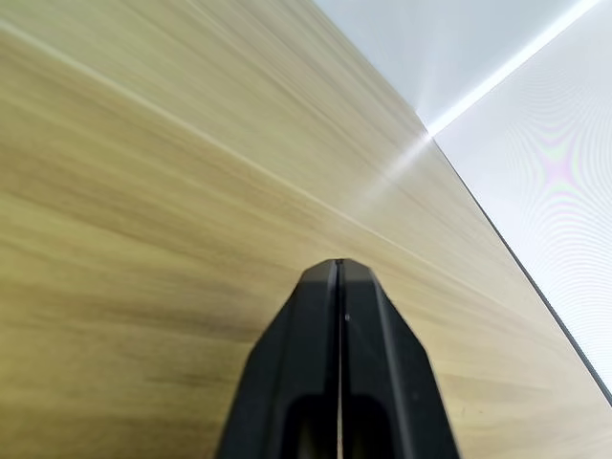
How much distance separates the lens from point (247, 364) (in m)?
0.062

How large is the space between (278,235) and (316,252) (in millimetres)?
24

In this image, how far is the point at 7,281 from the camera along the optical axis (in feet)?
0.207

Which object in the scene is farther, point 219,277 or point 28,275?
point 219,277

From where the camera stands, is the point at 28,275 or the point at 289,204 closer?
the point at 28,275

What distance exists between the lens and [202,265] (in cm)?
10.0

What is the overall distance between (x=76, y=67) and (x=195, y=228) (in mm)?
73

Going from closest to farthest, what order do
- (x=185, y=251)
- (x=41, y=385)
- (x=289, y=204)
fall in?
(x=41, y=385) → (x=185, y=251) → (x=289, y=204)

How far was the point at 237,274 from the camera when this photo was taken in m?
0.107

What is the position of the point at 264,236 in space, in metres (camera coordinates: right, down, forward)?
(-0.020, -0.004, 0.126)

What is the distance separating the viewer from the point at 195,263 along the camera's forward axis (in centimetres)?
9.9

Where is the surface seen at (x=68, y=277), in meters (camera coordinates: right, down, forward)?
(-0.061, 0.008, 0.072)

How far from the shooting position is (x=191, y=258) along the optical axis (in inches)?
3.89

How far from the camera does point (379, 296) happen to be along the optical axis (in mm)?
72

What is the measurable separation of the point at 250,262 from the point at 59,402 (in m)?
0.066

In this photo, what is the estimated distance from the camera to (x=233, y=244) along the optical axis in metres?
0.112

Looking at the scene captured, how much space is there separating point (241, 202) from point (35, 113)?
69mm

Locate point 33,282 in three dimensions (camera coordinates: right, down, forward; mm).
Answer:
(-64, 8, 67)

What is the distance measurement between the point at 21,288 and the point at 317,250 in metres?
0.109

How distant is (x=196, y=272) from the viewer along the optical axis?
3.83 inches

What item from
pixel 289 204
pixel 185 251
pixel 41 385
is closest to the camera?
pixel 41 385
